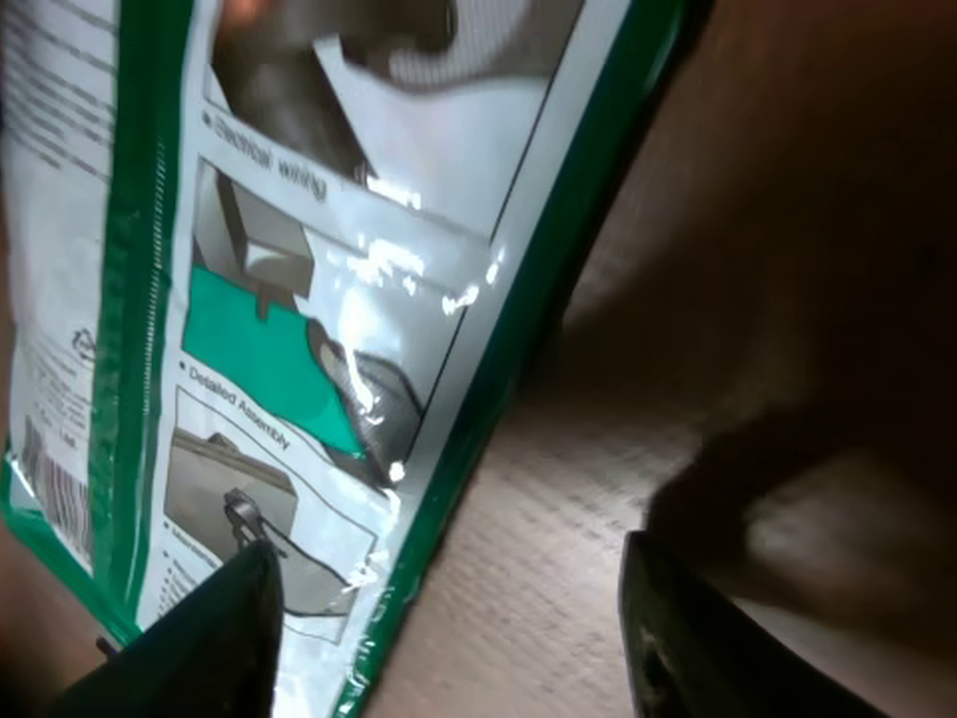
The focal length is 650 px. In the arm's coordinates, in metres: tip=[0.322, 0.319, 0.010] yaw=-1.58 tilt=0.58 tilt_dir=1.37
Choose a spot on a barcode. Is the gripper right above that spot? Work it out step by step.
Barcode: at (58, 489)
Spot straight below the gripper: (507, 526)
Offset right in the picture ≈ -0.128 m
Offset up in the picture ≈ -0.027 m, ignoring height (the point only appears above the landing spot because of the viewpoint)
Picture right, in the arm's axes = (cos(yaw), sin(yaw)) = (cos(-1.58), sin(-1.58)) = (-0.009, -1.000)
Picture up, in the arm's axes = (-sin(yaw), cos(yaw)) = (1.000, -0.009)
Move = offset right × picture right + offset up × picture up = -0.128 × (-0.009, -1.000) + (-0.027) × (1.000, -0.009) = (-0.026, 0.128) m
New position = tip + move = (0.322, 0.319) + (-0.026, 0.128) = (0.296, 0.447) m
Distance to move = √((-0.026)² + 0.128²) = 0.131 m
Lined up (within 0.02 m)? 0.131 ≥ 0.02, so no
